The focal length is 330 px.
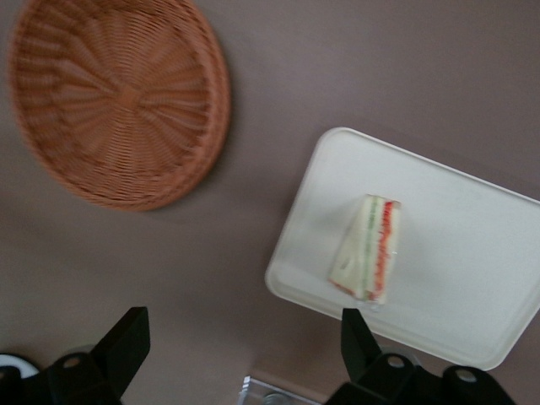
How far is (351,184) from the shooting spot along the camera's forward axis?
450 millimetres

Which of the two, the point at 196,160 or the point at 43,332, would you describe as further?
the point at 43,332

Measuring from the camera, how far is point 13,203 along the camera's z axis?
517mm

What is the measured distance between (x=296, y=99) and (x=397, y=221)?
214 millimetres

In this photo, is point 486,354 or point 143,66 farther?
point 486,354

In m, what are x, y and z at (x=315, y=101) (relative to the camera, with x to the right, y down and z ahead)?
(0.056, -0.139, 0.430)

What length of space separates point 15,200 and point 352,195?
52.1 cm

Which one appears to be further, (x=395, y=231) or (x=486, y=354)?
(x=486, y=354)

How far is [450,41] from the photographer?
1.296 feet

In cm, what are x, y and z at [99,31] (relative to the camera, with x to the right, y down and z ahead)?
(-22.6, -23.0, 42.7)

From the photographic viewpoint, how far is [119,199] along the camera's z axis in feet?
1.470

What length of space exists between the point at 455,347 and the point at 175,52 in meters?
0.583

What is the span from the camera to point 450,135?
1.383 feet

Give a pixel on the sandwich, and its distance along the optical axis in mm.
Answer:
[370,250], 436 mm

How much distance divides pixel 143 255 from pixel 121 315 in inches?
4.81

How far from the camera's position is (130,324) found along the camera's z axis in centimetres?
12.9

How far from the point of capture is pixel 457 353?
497 mm

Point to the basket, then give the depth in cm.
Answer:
(118, 101), 44.8 cm

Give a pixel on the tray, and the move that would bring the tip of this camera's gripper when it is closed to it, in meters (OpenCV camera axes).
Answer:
(472,212), offset (0.284, -0.045, 0.279)

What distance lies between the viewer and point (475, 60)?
397mm
